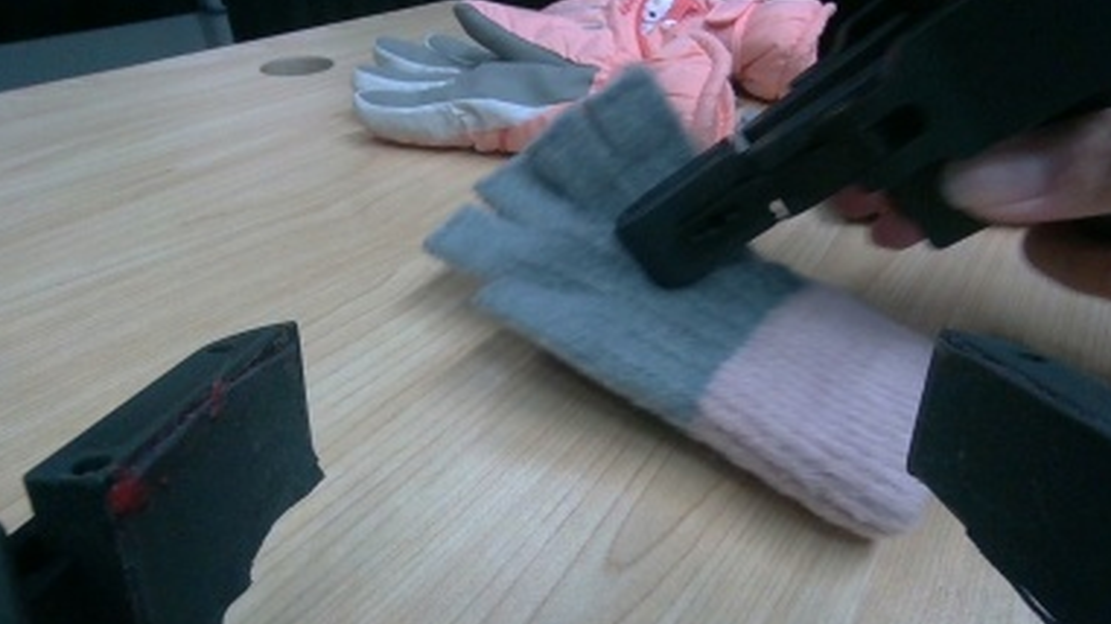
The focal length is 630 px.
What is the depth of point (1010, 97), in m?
0.12
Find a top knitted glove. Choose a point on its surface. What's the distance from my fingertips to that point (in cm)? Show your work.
Where the fingertips would meet: pixel (608, 366), depth ≈ 11.2 cm
Top knitted glove: pixel (753, 354), depth ≈ 16.8 cm
Forward = object depth − fingertip depth = 16.8 − 11.2 = 5.6 cm
Right of the fingertips ≈ 4.4 cm
Down from the fingertips ≈ 0.0 cm
Total distance = √(forward² + right² + down²) = √(5.6² + 4.4² + 0.0²) = 7.1 cm
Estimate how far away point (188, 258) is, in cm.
23.8
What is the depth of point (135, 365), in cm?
19.0
